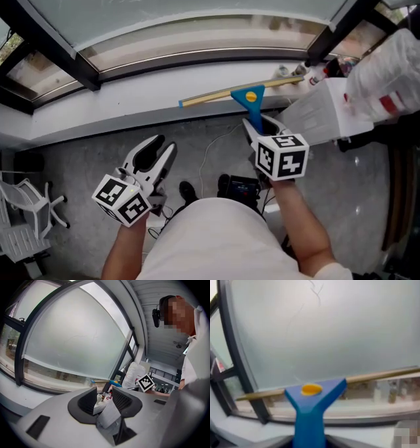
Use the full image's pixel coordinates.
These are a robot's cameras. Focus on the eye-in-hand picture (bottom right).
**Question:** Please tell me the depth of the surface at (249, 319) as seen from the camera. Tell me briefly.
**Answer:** It's 77.3 cm away.

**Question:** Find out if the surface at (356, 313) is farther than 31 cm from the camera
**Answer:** Yes

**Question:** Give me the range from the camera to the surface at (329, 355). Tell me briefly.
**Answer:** Looks like 69.0 cm.

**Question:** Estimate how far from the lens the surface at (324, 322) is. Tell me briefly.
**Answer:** I'd say 65.1 cm.

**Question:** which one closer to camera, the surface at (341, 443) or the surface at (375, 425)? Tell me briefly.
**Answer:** The surface at (341, 443) is in front.

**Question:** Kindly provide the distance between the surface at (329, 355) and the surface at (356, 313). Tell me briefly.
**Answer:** It comes to 32.2 cm.

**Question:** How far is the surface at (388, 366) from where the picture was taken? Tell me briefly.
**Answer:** 60.4 cm from the camera.

